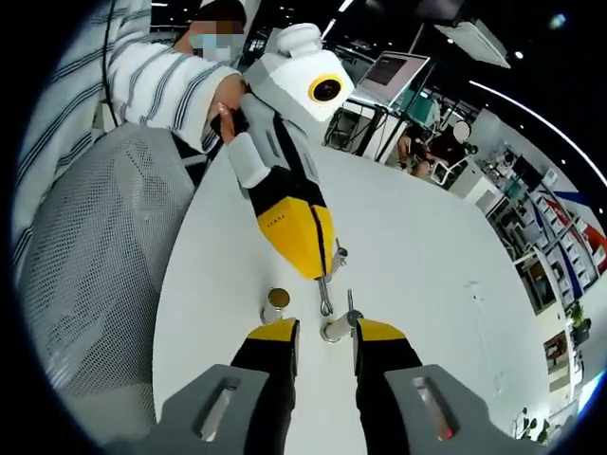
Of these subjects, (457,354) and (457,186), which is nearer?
(457,354)

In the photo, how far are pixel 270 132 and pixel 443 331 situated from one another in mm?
373

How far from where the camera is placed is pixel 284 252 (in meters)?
0.107

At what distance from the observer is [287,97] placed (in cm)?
12.1

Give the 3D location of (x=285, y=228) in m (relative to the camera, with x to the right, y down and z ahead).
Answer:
(-0.016, -0.001, 0.104)

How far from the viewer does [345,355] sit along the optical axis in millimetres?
205

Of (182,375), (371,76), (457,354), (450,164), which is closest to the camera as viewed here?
(182,375)

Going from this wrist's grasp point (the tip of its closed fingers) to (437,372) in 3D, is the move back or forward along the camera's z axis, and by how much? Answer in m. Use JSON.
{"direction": "back", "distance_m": 0.075}

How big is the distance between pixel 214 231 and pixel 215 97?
183 millimetres

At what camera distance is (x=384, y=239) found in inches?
14.47

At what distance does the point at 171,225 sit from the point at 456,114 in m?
5.968

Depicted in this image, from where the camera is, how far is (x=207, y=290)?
0.675 feet

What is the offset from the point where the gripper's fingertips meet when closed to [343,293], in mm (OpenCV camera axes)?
(34, 23, 138)

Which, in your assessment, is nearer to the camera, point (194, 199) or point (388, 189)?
point (194, 199)

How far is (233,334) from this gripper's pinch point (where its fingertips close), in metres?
0.121

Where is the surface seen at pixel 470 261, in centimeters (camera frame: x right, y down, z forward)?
(43.5, 8.3, 43.8)

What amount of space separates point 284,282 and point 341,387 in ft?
0.491

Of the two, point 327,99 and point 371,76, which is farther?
point 371,76

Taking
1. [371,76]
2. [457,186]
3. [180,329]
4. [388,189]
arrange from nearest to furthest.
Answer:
[180,329] → [388,189] → [371,76] → [457,186]

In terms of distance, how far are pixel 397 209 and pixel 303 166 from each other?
1.236ft

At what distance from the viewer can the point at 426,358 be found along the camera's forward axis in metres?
0.222

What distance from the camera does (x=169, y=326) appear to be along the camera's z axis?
0.522 feet

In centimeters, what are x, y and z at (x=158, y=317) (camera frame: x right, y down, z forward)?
(-17.8, 9.7, 15.9)

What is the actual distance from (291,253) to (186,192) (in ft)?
0.923

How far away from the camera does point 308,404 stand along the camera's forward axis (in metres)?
0.154

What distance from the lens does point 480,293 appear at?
362mm

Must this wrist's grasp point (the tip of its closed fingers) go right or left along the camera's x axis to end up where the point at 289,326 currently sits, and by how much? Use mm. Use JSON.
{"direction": "left", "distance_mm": 18}
